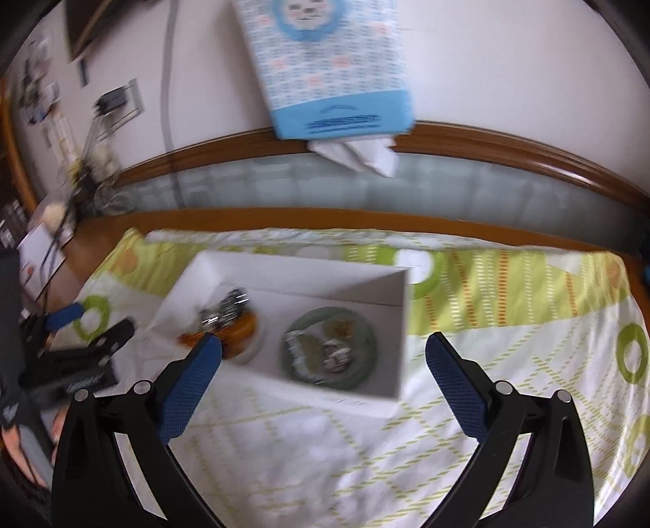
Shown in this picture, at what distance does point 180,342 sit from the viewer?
0.537 ft

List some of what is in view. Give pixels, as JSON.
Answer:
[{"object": "white box", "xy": [400, 325]}]

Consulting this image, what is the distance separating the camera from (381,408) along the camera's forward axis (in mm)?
119

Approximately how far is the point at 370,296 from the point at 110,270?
330 mm

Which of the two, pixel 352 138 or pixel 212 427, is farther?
pixel 352 138

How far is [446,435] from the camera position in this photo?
0.120 meters

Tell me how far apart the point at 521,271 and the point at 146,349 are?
0.362 metres

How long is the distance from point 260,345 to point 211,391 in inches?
2.20

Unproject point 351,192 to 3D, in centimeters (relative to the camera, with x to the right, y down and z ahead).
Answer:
(4.5, -11.6, 37.8)

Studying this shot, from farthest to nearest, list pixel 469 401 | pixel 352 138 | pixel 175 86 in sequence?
1. pixel 175 86
2. pixel 352 138
3. pixel 469 401

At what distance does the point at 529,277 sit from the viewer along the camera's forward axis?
170 mm

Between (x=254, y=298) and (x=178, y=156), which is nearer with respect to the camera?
(x=254, y=298)

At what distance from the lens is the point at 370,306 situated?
0.667 feet

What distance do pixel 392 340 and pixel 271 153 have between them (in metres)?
0.290

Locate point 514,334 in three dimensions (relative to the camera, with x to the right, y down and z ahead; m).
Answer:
(0.157, 0.056, 0.156)

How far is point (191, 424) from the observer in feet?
0.470

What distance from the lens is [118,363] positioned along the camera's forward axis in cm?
18.1

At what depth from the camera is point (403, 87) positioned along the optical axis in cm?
18.3
